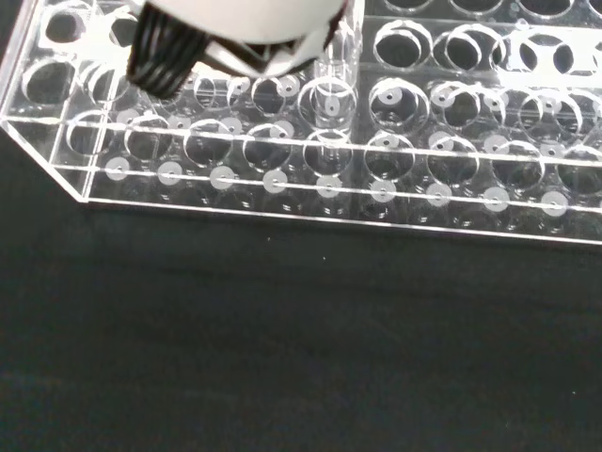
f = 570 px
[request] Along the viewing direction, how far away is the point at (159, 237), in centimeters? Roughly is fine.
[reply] The depth is 25cm.
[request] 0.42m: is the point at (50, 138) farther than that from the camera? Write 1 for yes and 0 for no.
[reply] 0
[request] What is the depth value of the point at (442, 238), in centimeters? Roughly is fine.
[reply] Roughly 25cm.
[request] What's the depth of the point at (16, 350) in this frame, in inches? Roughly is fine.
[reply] About 9in.
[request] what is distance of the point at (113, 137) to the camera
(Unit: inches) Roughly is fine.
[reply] That's 10in.
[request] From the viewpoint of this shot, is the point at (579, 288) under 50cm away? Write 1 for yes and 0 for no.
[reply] 1
